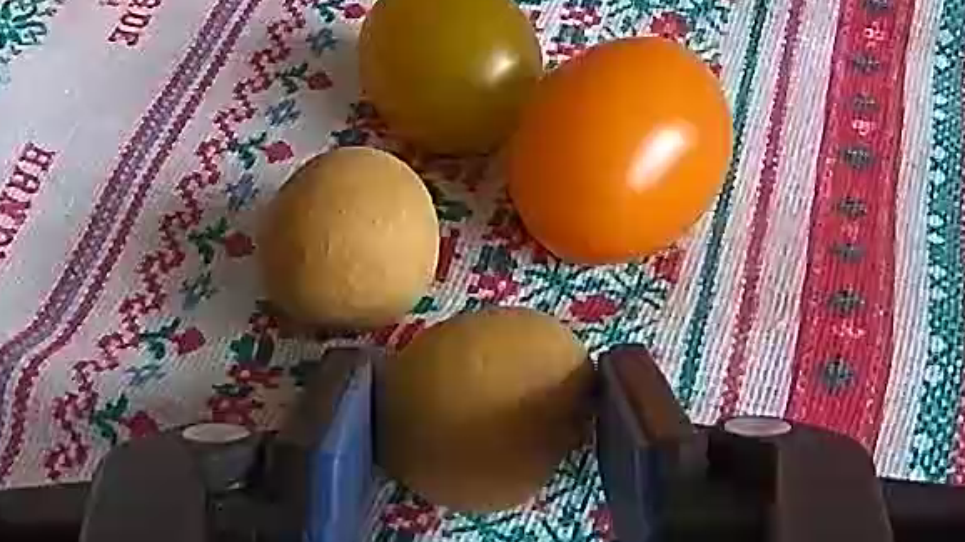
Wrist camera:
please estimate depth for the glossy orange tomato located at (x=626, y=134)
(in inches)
7.1 in.
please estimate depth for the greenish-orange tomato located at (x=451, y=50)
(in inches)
7.8 in.
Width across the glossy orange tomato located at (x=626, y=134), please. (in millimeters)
34 mm.
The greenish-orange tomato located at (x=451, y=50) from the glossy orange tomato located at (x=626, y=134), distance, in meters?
0.034 m.
